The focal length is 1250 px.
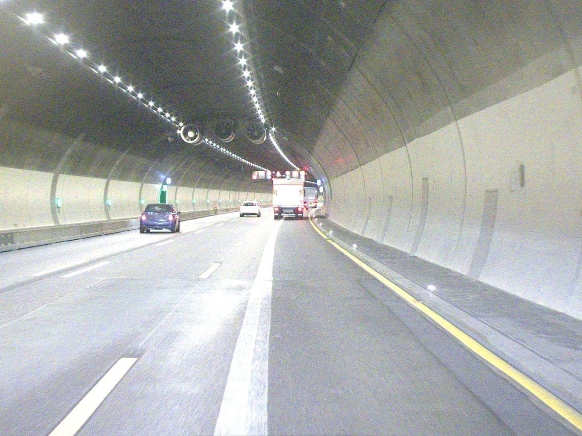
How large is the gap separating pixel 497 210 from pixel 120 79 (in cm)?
4036

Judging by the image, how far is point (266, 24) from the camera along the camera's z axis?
136 feet

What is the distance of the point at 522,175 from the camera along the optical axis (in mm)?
19982

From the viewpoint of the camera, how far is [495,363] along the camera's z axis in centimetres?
1172

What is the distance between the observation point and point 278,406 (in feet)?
30.4

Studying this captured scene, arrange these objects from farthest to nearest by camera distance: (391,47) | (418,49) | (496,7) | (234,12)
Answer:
(234,12) > (391,47) > (418,49) > (496,7)

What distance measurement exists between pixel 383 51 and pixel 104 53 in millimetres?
24665

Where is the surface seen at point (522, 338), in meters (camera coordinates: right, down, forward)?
(2.45, 1.26, 13.20)

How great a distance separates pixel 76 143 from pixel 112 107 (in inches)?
114

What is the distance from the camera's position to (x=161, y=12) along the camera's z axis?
44.3 metres

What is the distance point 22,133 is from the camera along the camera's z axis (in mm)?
55878

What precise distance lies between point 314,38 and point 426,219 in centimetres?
753

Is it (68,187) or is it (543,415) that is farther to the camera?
(68,187)

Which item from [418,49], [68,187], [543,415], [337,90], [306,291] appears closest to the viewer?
[543,415]

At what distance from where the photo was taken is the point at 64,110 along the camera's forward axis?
195ft

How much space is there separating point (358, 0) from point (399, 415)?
62.7 ft

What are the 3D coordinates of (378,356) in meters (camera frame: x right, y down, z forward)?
(0.86, 1.36, 12.27)

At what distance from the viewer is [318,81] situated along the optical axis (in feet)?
157

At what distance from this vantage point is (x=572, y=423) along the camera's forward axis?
8.56 m

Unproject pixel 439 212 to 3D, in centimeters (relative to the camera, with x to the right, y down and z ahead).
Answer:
(368, -14, 3089)

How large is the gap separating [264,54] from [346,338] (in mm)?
37386

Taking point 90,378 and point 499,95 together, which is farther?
point 499,95

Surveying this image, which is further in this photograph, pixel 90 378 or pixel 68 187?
pixel 68 187
